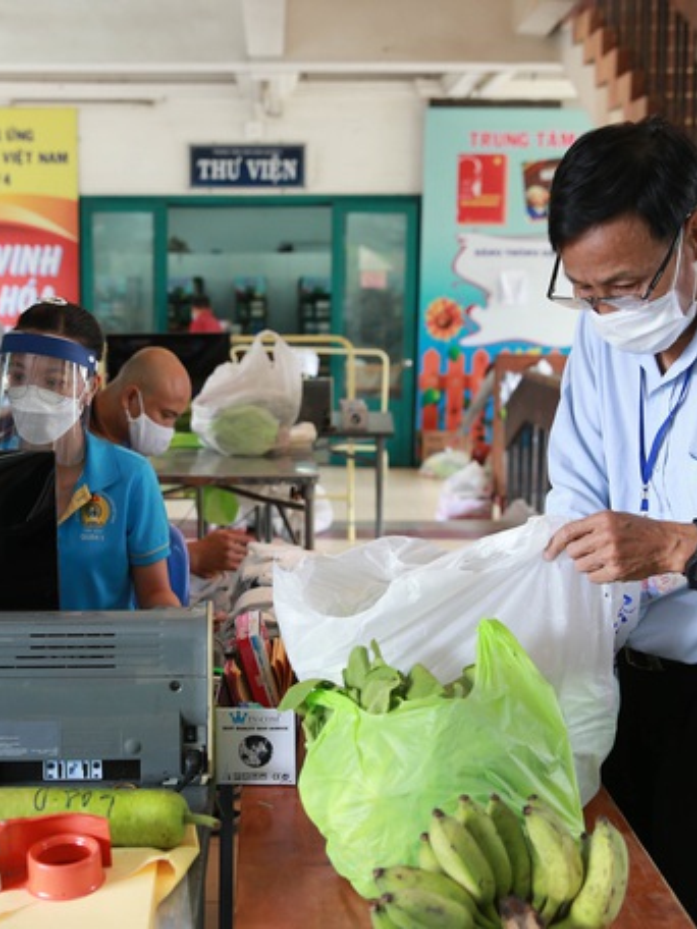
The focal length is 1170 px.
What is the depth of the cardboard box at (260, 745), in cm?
155.2
